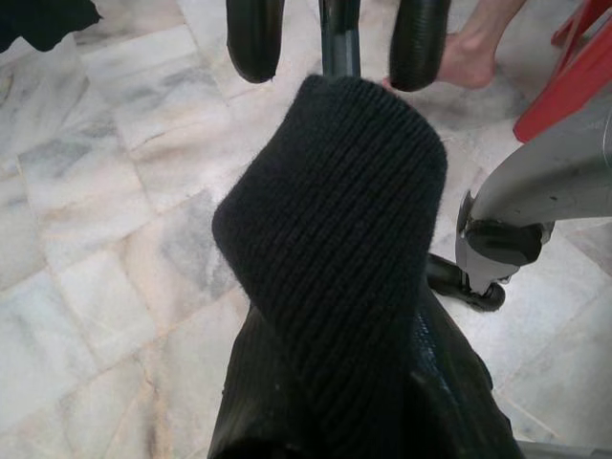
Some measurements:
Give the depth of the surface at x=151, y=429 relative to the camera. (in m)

0.759m.

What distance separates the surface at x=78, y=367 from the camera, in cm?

81.0cm.

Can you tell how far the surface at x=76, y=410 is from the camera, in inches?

30.9in.

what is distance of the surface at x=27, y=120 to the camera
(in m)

1.005m.

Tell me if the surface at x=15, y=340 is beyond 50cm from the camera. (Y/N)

Y.

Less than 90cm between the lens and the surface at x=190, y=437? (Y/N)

Y.

